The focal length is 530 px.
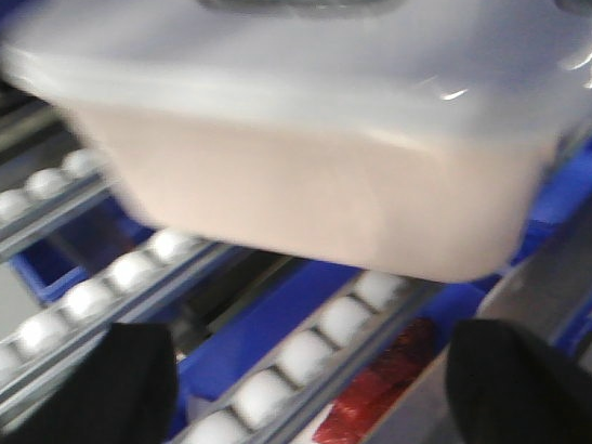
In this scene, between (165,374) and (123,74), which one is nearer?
(165,374)

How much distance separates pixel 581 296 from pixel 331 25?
0.652 feet

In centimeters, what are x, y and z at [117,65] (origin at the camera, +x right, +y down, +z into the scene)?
(-8.3, -7.3, 25.0)

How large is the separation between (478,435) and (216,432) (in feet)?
0.745

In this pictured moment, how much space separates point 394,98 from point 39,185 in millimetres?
345

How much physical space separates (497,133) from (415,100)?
1.39 inches

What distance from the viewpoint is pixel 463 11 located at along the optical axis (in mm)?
241

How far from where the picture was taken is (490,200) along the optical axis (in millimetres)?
232

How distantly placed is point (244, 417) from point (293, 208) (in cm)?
11.9

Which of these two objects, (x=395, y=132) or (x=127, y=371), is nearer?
(x=127, y=371)

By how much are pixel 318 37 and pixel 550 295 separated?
18.8 centimetres

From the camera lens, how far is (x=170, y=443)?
0.309 m

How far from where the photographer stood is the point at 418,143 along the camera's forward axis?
22.6 cm

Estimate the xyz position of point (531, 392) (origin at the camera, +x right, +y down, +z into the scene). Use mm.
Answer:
(37, 27, 86)

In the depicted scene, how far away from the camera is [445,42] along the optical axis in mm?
228

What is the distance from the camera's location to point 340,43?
0.240 meters

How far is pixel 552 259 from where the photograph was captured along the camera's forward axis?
1.029 feet

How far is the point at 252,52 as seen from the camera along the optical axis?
0.803 ft

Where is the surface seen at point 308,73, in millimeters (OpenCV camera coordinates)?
(6, -64, 228)

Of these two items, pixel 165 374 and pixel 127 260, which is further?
pixel 127 260

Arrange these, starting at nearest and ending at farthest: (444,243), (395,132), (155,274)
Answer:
(395,132) → (444,243) → (155,274)

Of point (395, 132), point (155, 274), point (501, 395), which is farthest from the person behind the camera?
point (155, 274)

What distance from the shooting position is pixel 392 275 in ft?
1.139
